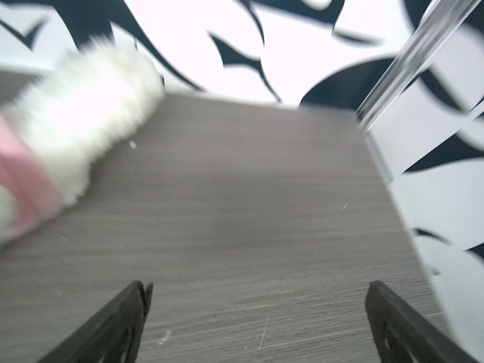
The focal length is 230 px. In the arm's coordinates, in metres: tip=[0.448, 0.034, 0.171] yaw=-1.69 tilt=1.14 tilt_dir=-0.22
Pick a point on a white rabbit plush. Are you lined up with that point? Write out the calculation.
White rabbit plush: pixel (27, 147)
Going straight down, the gripper lands at: (226, 325)
Error right in the picture ≈ -0.168 m
Error up in the picture ≈ 0.094 m
Picture right, in the arm's axes = (cos(yaw), sin(yaw)) = (cos(-1.69), sin(-1.69)) = (-0.119, -0.993)
Picture up, in the arm's axes = (-sin(yaw), cos(yaw)) = (0.993, -0.119)
Move = error right · picture right + error up · picture up = -0.168 · (-0.119, -0.993) + 0.094 · (0.993, -0.119) = (0.113, 0.156) m
Target = tip + move = (0.448, 0.034) + (0.113, 0.156) = (0.561, 0.190) m
Distance to move = √(0.113² + 0.156²) = 0.193 m
Lined up (within 0.02 m)? 0.193 ≥ 0.02, so no
